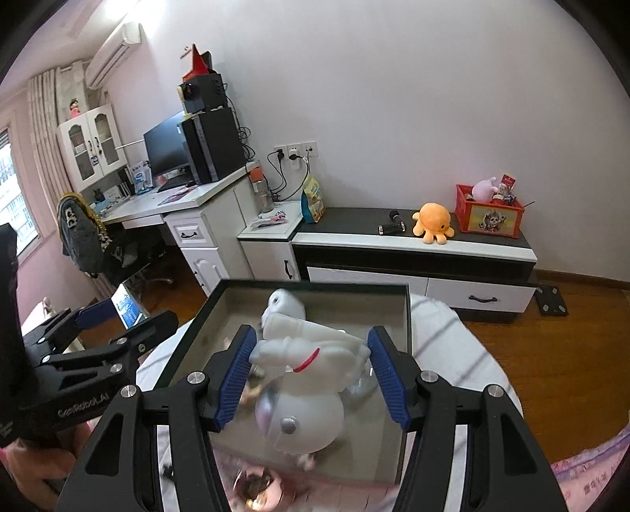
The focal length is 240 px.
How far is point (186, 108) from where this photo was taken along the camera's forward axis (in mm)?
891

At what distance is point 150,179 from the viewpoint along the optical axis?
1.60 meters

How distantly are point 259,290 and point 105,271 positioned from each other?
1615 mm

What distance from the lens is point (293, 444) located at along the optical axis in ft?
0.29

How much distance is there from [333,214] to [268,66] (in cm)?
90.1

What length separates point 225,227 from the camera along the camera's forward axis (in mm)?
1119

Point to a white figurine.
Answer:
[307, 390]

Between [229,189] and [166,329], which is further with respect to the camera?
[229,189]

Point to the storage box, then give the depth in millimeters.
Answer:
[404, 312], 284 millimeters

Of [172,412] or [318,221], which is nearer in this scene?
[172,412]

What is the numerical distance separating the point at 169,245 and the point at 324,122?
1893 mm

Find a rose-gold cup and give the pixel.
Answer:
(256,492)

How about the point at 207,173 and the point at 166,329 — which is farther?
the point at 207,173

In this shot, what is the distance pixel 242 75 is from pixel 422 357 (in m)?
1.46

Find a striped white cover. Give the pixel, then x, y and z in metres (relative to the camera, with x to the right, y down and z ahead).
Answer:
[473,355], at (0.201, 0.105, 0.238)

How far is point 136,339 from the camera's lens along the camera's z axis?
0.11 meters

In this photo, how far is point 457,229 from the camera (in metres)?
0.96

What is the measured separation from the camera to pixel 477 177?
943mm

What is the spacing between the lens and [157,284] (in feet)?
5.83

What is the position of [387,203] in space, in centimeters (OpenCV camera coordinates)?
(40.9, -35.3, 122.2)

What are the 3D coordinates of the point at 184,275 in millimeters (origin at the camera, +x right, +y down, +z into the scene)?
(-1030, 42, 1805)
